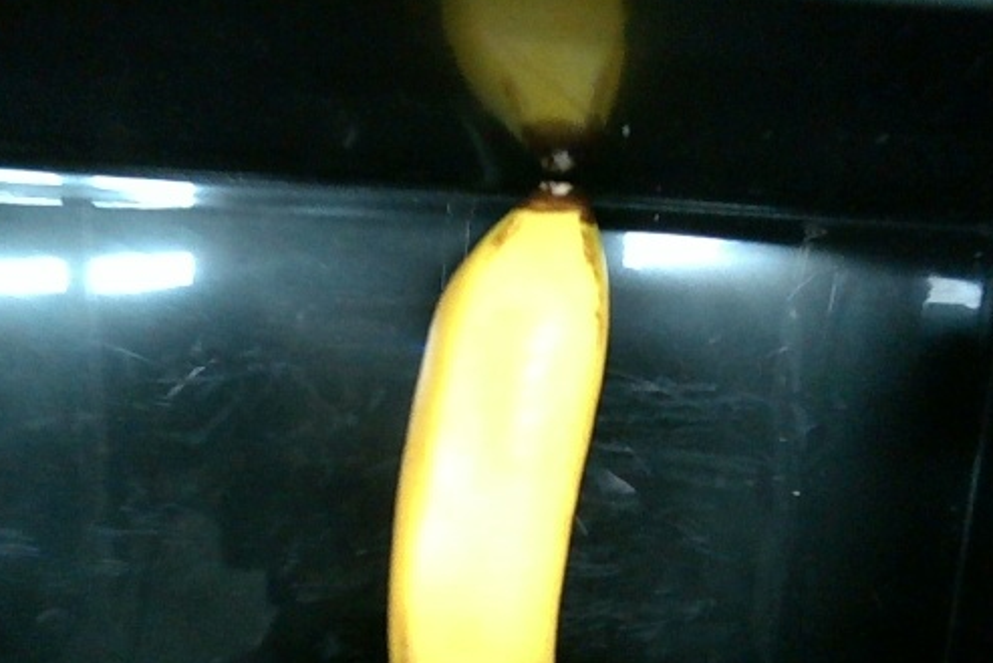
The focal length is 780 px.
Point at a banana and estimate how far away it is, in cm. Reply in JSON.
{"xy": [534, 39], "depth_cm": 9.7}
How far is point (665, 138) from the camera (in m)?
0.133
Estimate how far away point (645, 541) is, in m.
0.185
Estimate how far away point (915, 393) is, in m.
0.180
